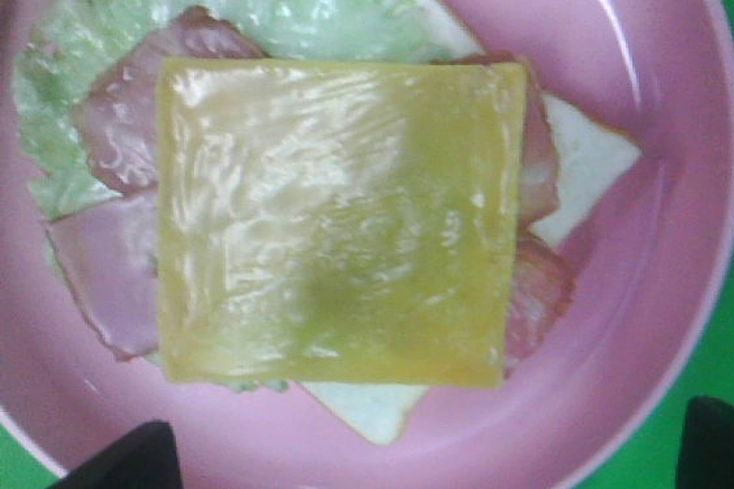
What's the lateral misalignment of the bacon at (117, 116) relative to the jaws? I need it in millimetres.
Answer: Left 72 mm
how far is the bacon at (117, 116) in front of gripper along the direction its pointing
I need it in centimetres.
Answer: 6.5 cm
